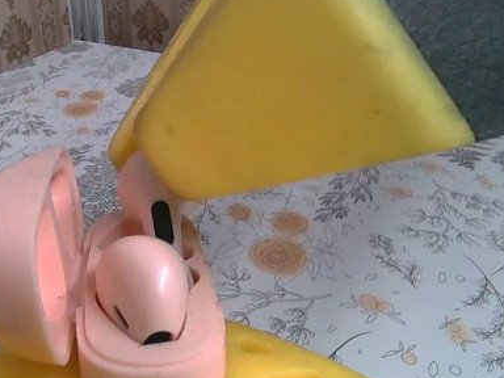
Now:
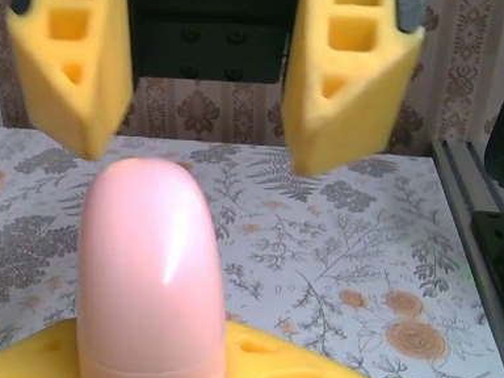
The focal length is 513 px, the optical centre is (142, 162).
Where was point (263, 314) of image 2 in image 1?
[422, 308]
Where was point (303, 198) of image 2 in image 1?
[469, 165]
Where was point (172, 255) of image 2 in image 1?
moved
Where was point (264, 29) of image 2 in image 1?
moved
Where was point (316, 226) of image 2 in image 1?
[490, 202]
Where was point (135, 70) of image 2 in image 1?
moved
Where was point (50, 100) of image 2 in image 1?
moved
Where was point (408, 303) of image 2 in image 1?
out of view
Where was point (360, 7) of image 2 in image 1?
out of view
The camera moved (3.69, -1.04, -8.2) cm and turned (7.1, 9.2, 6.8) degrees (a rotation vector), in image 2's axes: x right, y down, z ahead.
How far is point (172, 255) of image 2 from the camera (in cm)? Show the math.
Match in image 1: it moved, so can't triangulate
Estimated depth: about 6.5 cm
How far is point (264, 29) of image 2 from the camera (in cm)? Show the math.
Match in image 1: it moved, so can't triangulate
Estimated depth: about 17.0 cm
